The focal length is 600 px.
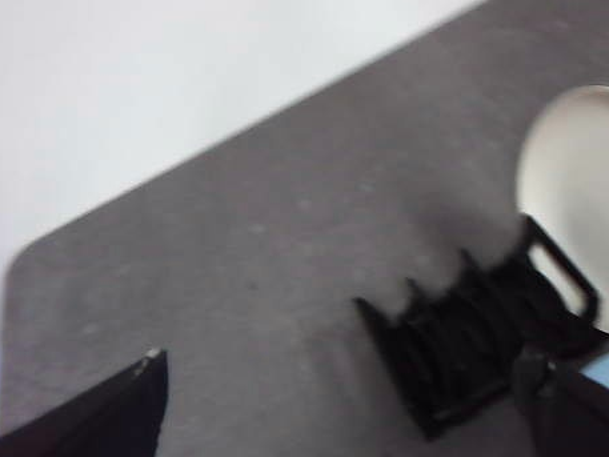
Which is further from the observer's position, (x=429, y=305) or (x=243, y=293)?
(x=243, y=293)

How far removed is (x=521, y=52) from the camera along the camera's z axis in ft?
2.547

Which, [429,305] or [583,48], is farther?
[583,48]

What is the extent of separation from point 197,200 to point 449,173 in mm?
345

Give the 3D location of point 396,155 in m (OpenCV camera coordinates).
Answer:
(0.115, -0.092, 0.751)

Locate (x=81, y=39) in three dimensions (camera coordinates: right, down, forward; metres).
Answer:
(-0.263, -0.225, 0.749)

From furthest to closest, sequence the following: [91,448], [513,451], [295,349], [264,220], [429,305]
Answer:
[264,220]
[295,349]
[429,305]
[513,451]
[91,448]

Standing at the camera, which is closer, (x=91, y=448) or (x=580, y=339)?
(x=91, y=448)

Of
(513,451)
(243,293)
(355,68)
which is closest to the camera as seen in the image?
(513,451)

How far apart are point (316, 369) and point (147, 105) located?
436 mm

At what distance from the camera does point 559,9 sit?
796 millimetres

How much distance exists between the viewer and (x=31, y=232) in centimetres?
90.1

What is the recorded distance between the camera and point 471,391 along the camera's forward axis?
512mm

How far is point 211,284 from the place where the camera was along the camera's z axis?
0.736 m

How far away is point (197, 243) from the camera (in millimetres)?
787

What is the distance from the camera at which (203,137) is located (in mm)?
885

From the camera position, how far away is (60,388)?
72.3 centimetres

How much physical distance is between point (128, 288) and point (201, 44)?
326mm

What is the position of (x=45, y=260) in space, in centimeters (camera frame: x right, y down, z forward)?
(-36.4, 4.6, 88.3)

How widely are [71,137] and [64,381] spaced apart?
0.316 m

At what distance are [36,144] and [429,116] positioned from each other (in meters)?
0.510

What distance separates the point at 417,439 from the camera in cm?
52.7

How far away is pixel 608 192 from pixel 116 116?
0.611 m
